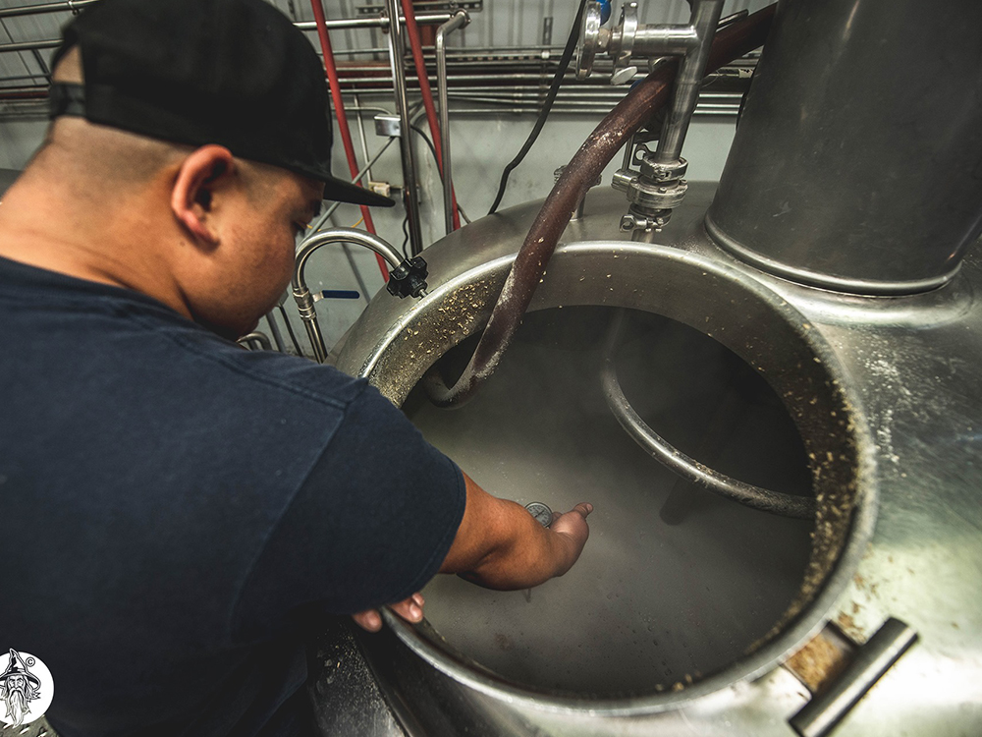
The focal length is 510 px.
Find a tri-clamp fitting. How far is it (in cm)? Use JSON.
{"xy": [651, 192], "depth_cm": 63.9}
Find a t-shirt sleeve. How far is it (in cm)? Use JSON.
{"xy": [357, 524], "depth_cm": 42.2}
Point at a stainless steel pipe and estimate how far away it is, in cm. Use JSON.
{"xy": [445, 114], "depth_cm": 95.1}
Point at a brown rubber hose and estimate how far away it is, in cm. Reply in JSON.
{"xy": [569, 202], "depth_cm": 65.2}
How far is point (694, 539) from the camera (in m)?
1.109
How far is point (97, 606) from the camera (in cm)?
38.7
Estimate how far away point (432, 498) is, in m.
0.464
